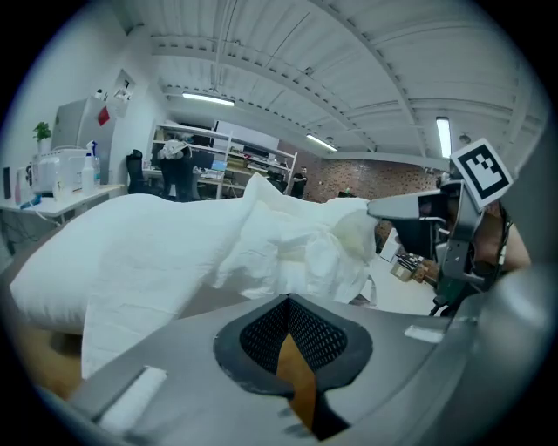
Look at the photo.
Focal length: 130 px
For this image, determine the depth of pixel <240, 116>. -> Depth: 300.1 cm.
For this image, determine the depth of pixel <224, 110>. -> Depth: 274.5 cm.
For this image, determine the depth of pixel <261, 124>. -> Depth: 334.1 cm.
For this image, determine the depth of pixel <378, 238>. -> Depth: 295.5 cm.
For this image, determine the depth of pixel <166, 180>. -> Depth: 134.6 cm.
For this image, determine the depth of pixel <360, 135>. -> Depth: 266.0 cm.
